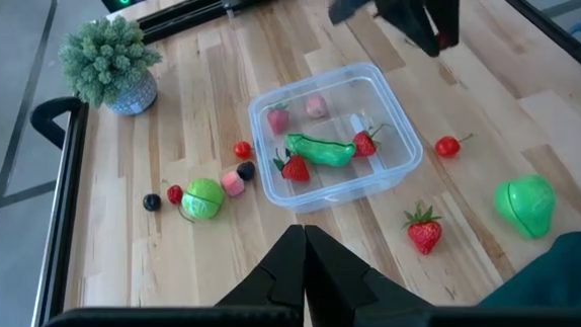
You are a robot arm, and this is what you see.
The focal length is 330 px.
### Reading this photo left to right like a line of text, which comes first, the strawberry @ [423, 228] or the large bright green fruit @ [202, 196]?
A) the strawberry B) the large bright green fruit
B)

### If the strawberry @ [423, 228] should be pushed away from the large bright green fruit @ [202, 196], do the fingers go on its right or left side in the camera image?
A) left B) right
A)

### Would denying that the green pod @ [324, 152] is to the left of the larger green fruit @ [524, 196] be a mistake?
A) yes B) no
A)

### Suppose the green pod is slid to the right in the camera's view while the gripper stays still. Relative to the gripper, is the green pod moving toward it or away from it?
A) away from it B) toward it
A)

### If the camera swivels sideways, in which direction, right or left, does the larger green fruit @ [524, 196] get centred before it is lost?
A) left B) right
B)

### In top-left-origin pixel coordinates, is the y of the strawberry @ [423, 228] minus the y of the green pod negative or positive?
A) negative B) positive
B)

